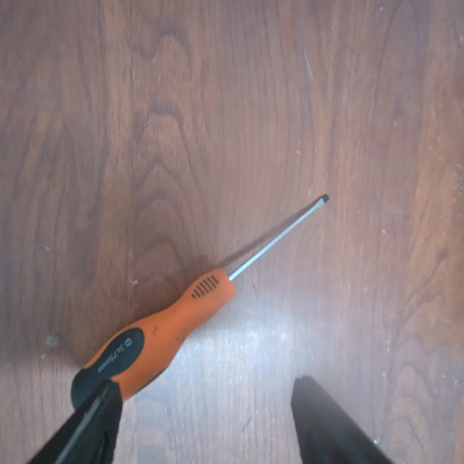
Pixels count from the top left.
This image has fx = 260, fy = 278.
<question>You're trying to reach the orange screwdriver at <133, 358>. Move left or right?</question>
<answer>left</answer>
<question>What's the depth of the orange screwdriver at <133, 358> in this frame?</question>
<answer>10.8 centimeters</answer>
